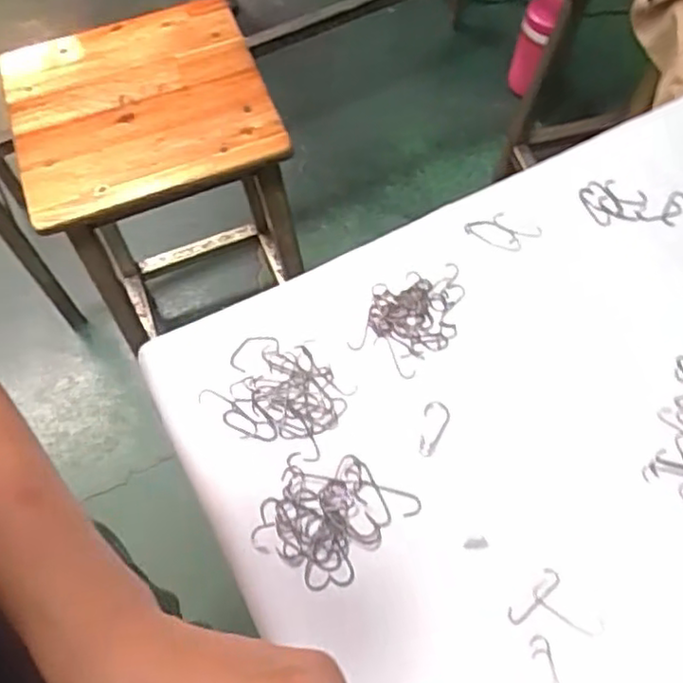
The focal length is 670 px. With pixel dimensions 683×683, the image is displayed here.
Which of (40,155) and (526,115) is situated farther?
(526,115)

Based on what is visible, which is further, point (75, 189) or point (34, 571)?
point (75, 189)

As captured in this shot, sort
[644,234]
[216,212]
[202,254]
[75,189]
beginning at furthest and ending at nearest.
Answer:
[216,212], [202,254], [75,189], [644,234]

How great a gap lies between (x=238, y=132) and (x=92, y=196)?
18.1 cm

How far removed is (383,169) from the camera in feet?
4.998

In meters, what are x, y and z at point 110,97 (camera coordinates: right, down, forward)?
(-0.278, -0.294, 0.797)

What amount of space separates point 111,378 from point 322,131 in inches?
30.69

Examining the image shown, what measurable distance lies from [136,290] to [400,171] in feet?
2.093

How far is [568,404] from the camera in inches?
17.43

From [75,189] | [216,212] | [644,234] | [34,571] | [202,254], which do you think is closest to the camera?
[34,571]

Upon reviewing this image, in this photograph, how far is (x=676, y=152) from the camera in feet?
1.745

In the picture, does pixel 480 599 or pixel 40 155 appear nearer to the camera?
pixel 480 599

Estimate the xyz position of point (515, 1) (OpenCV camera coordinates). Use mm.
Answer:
(451, -880, 1742)

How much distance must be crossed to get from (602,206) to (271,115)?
1.380 ft

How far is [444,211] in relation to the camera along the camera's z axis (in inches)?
20.21

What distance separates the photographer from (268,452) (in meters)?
0.429

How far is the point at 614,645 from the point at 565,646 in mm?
28

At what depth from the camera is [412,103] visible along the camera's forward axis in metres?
1.636

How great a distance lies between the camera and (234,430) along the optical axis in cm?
43.5

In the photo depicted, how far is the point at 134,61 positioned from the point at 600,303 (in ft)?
2.120

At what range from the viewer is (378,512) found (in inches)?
16.21

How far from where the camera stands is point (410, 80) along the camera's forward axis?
1.665 meters

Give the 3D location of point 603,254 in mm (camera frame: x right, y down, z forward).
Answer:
(196, -65, 503)
